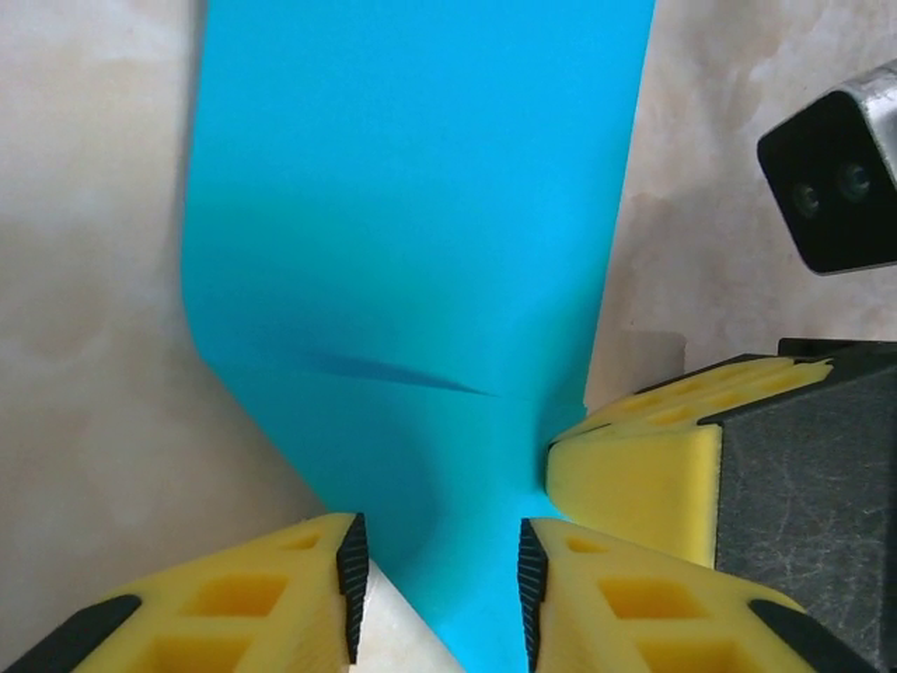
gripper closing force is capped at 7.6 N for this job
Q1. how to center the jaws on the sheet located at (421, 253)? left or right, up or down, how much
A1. left 0.5 centimeters, then up 3.9 centimeters

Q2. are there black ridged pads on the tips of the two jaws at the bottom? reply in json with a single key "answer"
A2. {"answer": "yes"}

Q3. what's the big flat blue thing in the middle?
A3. a creased blue sheet

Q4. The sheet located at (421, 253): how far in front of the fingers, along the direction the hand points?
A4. ~3.9 centimeters

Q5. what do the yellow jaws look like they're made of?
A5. they look like they're made of plastic.

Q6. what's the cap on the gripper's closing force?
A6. 7.6 N

